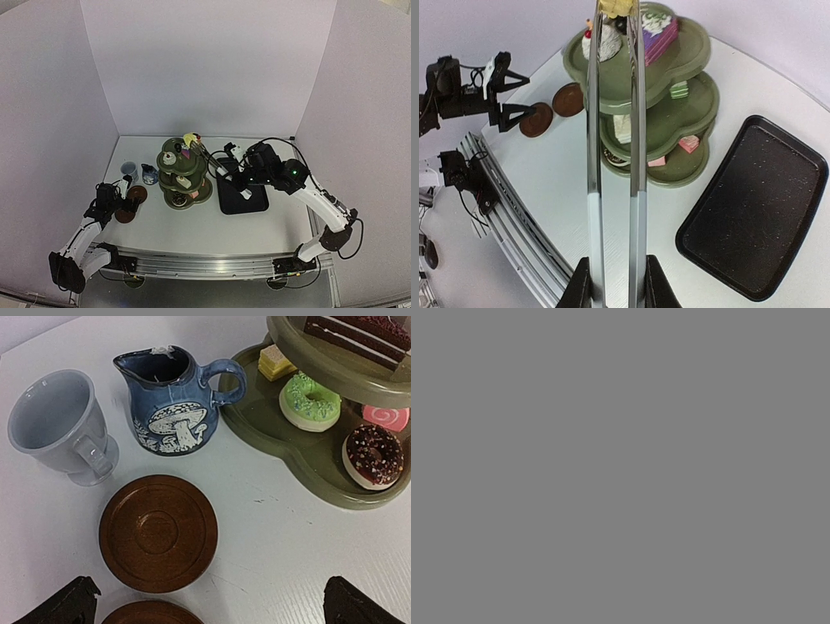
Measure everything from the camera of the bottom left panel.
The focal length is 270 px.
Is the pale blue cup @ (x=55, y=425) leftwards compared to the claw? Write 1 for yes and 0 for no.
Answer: 1
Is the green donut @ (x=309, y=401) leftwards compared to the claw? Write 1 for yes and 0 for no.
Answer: 0
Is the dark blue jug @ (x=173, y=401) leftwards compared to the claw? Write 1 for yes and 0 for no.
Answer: 1
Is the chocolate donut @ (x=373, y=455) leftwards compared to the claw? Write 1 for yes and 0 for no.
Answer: 0
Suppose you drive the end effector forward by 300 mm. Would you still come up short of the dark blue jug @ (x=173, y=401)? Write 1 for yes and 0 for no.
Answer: 0
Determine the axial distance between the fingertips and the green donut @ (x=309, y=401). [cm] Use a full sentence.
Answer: For the fingertips to be even with the green donut @ (x=309, y=401), the arm must advance 19.6 cm.
